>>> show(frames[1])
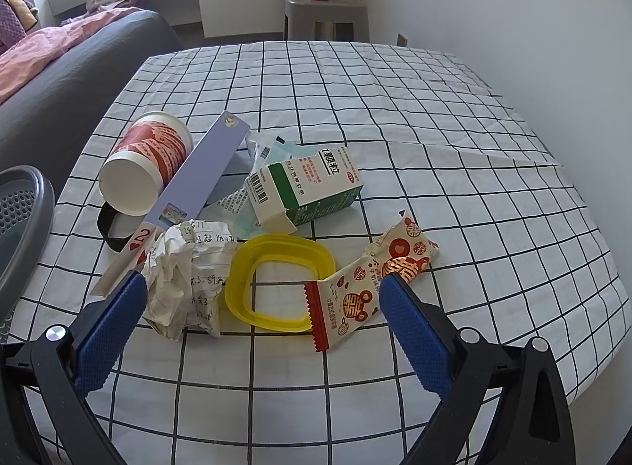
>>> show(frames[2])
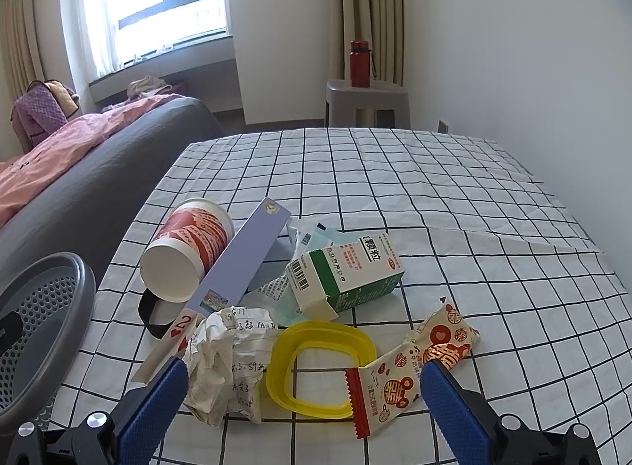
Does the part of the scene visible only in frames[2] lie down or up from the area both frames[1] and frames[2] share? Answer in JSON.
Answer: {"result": "up"}
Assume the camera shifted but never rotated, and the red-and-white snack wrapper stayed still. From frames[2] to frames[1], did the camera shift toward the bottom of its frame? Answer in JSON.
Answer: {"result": "yes"}
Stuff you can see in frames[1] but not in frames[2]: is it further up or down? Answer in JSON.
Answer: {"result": "down"}
